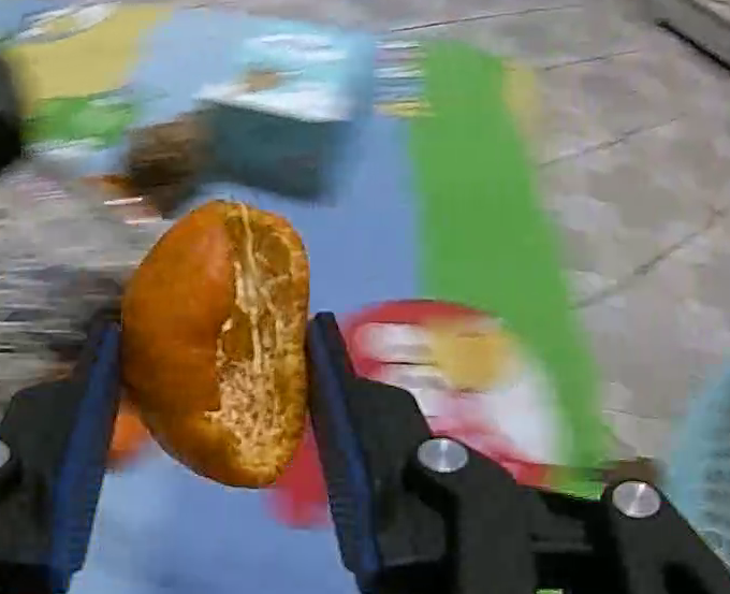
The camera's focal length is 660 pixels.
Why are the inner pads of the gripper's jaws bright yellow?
They're not yellow; they're dark blue.
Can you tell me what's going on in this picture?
A black gripper with blue-lined jaws holds a piece of bread-like food with a golden-brown crust above a colourful, motion-blurred mat on a tiled floor.
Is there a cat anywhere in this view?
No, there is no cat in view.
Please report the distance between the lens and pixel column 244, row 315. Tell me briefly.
4.4in from the camera.
